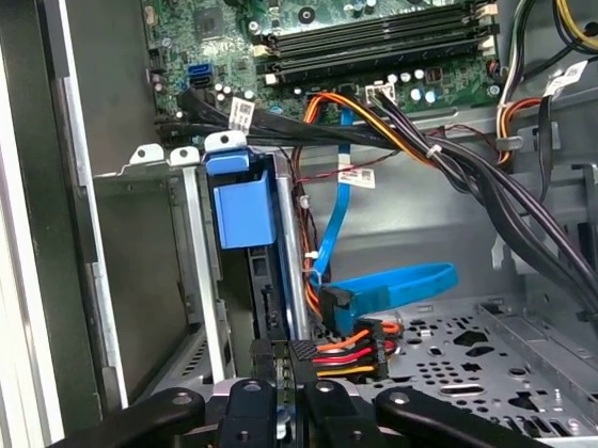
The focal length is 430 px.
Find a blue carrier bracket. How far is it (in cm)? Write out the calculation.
Pixel: (349, 299)
Opposite edges: (322, 315), (456, 271)
Size in the image = √((456 − 322)² + (315 − 271)²) = 141 px
Physical size ≈ 6.2 cm
Distance = focal length × physical size ÷ size in the image = 430 × 6.2 ÷ 141 = 18.9 cm
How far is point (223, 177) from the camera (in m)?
0.18
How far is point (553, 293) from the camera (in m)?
0.26
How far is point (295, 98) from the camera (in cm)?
30.4
